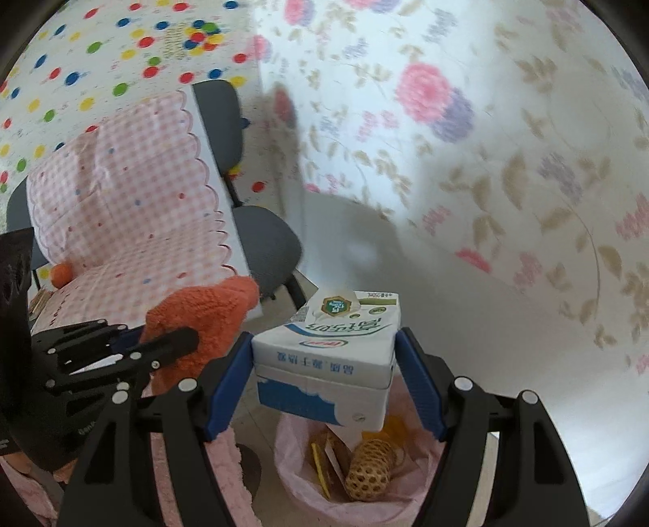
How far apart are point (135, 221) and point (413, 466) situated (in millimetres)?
796

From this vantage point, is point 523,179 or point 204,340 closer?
point 204,340

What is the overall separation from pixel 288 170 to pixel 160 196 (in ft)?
1.421

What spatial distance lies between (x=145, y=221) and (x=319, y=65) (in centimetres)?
56.7

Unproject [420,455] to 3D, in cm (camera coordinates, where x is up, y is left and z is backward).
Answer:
(-32.1, -16.9, -32.9)

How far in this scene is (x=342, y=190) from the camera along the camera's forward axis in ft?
1.975

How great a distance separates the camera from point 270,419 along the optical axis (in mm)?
595

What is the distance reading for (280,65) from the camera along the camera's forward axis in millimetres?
541

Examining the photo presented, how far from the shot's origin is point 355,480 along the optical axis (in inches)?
11.39

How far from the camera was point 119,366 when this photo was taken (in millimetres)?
87

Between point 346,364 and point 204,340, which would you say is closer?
point 346,364

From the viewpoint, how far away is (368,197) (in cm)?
53.3

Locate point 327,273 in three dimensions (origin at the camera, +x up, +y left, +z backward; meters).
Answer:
(0.002, -0.012, -0.866)

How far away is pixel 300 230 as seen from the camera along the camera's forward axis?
2.942ft

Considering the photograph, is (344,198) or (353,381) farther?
(344,198)

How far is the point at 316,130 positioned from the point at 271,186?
375 mm

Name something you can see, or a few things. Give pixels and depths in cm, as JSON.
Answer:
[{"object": "pink checked cover", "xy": [134, 195], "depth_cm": 45.0}, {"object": "grey chair", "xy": [264, 243], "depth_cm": 36.2}, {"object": "woven yellow ball", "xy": [371, 472], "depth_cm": 29.4}, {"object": "pink bag", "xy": [300, 483], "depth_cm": 25.4}]

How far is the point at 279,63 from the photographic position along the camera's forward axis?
0.539 meters
